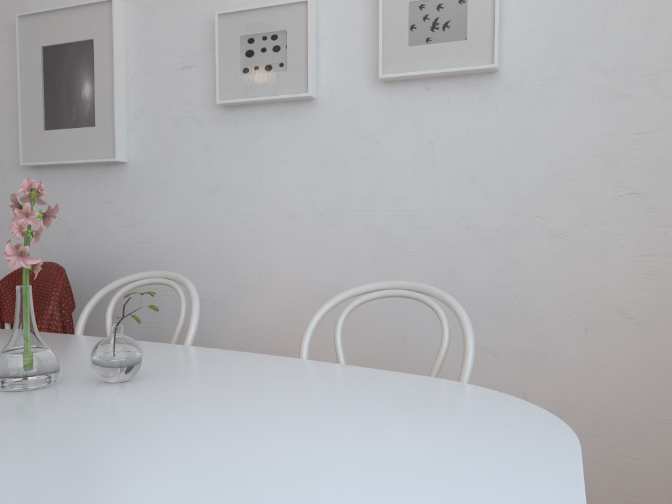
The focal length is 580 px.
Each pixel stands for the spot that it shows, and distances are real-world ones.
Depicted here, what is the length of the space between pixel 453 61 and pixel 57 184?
1.43m

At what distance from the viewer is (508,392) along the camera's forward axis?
60.5 inches

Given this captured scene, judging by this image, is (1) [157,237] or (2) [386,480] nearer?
(2) [386,480]

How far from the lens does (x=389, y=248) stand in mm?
1635

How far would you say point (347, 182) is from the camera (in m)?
1.67

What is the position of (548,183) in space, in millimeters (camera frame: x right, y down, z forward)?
(540, -200, 1475)

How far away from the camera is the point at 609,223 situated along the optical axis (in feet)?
4.69

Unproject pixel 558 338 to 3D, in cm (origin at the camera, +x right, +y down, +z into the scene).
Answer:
(57, 20, 149)

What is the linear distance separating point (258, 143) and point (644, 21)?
106 centimetres

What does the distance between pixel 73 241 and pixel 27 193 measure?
1.16 meters

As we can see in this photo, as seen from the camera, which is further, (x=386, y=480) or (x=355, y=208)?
(x=355, y=208)

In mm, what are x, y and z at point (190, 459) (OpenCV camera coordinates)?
(-165, 225, 662)

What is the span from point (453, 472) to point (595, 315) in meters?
0.98

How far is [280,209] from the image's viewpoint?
1750mm

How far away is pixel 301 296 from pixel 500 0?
97 cm

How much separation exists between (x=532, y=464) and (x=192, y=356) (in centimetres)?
75

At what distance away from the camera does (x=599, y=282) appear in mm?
1445

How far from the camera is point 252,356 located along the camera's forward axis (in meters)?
1.20

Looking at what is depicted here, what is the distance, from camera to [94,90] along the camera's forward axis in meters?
1.92

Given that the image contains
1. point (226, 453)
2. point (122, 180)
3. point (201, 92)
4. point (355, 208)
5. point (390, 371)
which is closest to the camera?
point (226, 453)

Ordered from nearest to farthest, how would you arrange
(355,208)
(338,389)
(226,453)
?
(226,453) < (338,389) < (355,208)

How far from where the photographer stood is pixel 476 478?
61cm

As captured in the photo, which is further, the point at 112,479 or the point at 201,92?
the point at 201,92
